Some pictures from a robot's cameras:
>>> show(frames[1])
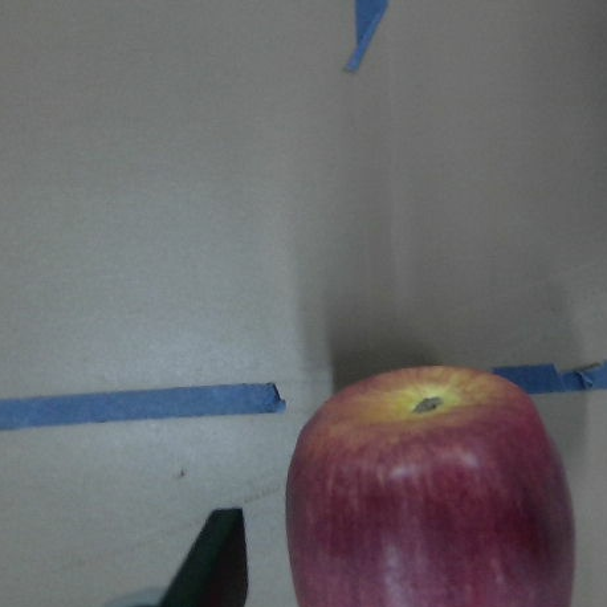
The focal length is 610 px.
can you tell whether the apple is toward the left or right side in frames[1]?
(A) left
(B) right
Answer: B
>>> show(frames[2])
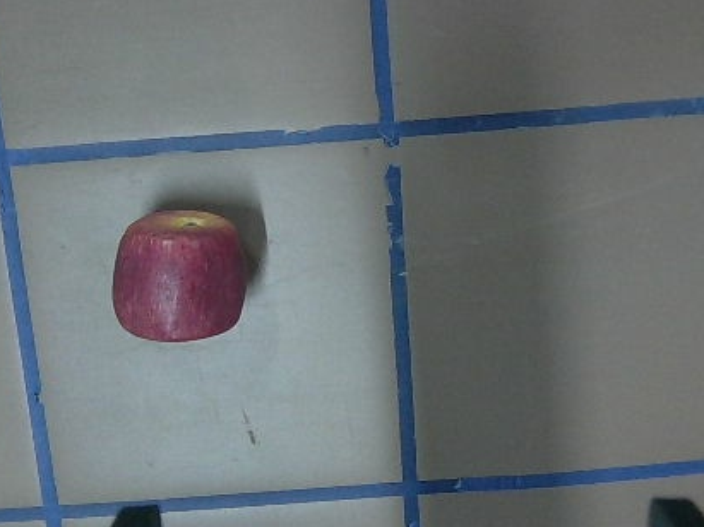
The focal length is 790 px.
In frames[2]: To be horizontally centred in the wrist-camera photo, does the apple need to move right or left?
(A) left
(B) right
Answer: B
